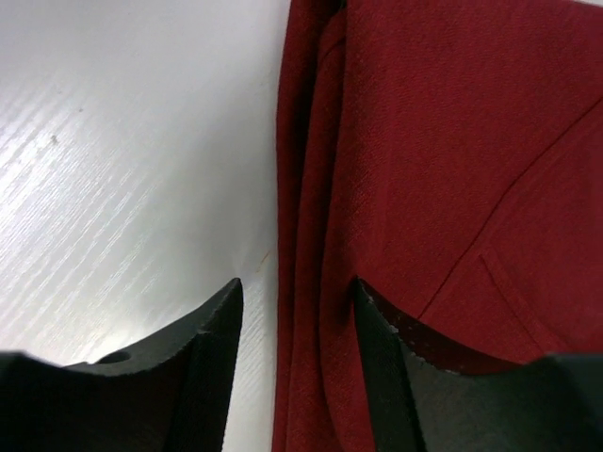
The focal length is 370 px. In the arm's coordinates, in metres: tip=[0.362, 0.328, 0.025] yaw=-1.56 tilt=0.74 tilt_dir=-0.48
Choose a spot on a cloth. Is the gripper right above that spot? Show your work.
Cloth: pixel (440, 122)
Spot straight below the gripper: (295, 278)
Error right in the image ≈ 0.068 m
Error up in the image ≈ 0.061 m
Image right, in the arm's axes = (cos(yaw), sin(yaw)) = (cos(-1.56), sin(-1.56)) = (0.011, -1.000)
Image up, in the arm's axes = (-sin(yaw), cos(yaw)) = (1.000, 0.011)
Move = error right × image right + error up × image up = 0.068 × (0.011, -1.000) + 0.061 × (1.000, 0.011) = (0.062, -0.067) m
New position = tip + move = (0.362, 0.328) + (0.062, -0.067) = (0.424, 0.261) m
Distance to move = √(0.062² + (-0.067)²) = 0.091 m
Lined up (within 0.02 m)? 0.091 ≥ 0.02, so no
